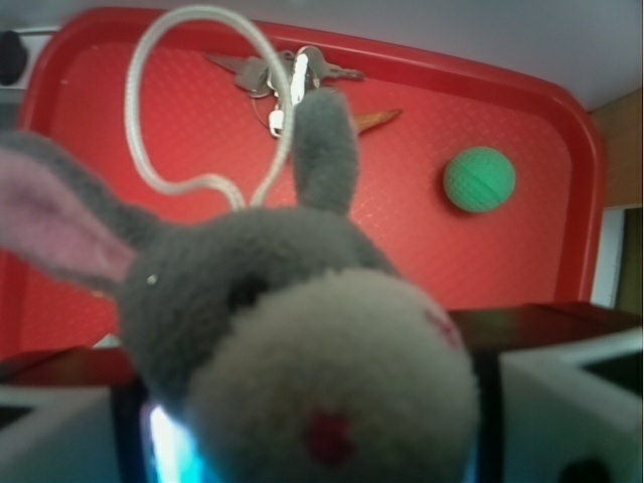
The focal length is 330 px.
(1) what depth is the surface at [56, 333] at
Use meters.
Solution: 0.220 meters.
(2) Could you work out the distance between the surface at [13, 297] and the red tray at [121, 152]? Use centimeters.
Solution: 12.6 centimeters.
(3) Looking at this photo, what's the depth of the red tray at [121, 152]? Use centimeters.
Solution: 21.7 centimeters.
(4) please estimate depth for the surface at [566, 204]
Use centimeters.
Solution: 23.3 centimeters.
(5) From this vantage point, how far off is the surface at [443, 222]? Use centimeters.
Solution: 22.9 centimeters.
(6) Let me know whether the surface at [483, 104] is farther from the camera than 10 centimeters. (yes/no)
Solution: Yes.
